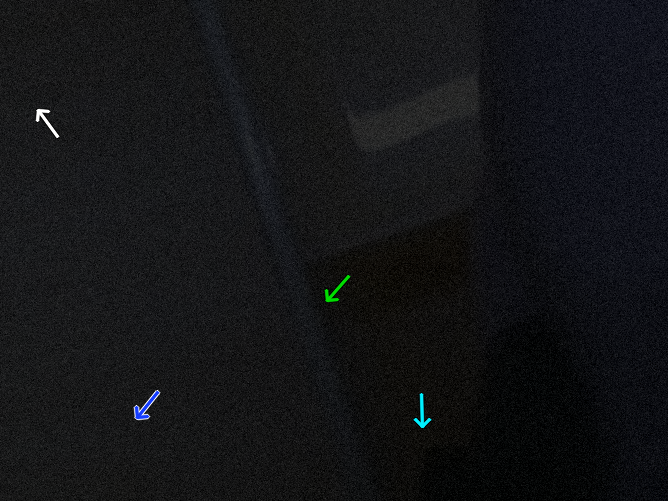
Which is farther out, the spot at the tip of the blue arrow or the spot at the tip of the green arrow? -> Looking at the spot at the tip of the blue arrow and the spot at the tip of the green arrow, the one further back is the spot at the tip of the blue arrow.
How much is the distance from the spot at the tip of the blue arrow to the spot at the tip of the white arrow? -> The Euclidean distance from the spot at the tip of the blue arrow to the spot at the tip of the white arrow measures 5.5 cm.
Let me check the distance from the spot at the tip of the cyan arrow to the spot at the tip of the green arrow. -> From the spot at the tip of the cyan arrow to the spot at the tip of the green arrow it is 6.5 cm.
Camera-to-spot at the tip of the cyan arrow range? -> The spot at the tip of the cyan arrow is at a depth of 17.2 cm.
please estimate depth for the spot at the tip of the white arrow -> The distance from the camera to the spot at the tip of the white arrow is 18.4 cm.
